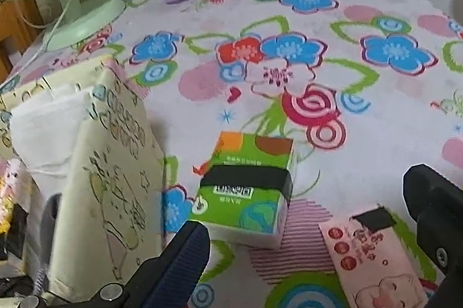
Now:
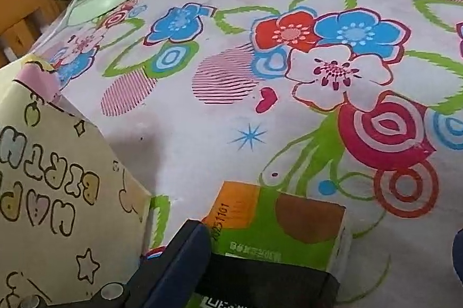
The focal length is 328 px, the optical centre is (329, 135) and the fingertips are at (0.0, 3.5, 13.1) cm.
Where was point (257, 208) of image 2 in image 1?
[243, 141]
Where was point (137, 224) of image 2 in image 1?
[159, 172]
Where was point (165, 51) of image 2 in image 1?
[151, 68]
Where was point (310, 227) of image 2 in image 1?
[276, 148]
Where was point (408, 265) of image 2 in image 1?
[331, 174]
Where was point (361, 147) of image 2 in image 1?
[297, 115]
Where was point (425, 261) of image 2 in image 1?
[340, 171]
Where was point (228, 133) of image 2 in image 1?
[211, 116]
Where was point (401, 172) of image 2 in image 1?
[322, 126]
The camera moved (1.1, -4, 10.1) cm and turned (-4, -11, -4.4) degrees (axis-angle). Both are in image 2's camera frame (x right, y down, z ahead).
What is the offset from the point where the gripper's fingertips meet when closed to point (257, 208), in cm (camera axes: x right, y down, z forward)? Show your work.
Match in image 1: (243, 141)
Lens distortion: small
Corrected for the turn = (243, 141) rotated by (4, 11, 4.4) degrees = (308, 114)
Disparity in y = 114 - 208 = -94 px
Pixels from centre = 114 - 135 = -21 px
Depth = (focal length * move down - pixels from centre * move ahead) / disparity = (328 * (-4) - (-21) * 10.1) / (-94) = (-1312 - (-212.1)) / (-94) = -1099.9 / (-94) = 11.7 cm
Right of the camera: about -2.7 cm
Down from the camera: about 2.7 cm
Offset = (right, down, depth) - fingertips = (-2.7, 2.7, 11.7) - (0.0, 3.5, 13.1) = (-2.7, -0.8, -1.4) cm
Would closing now pinch that exact spot? maybe
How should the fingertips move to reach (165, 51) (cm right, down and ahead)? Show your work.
Match in image 1: (151, 68)
Lens distortion: too large to triangulate
Depth by eye: about 24.8 cm
Right of the camera: about -13.9 cm
Down from the camera: about -7.2 cm
Offset = (right, down, depth) - fingertips = (-13.9, -7.2, 24.8) - (0.0, 3.5, 13.1) = (-13.9, -10.7, 11.7) cm
Would closing now pinch that exact spot? no
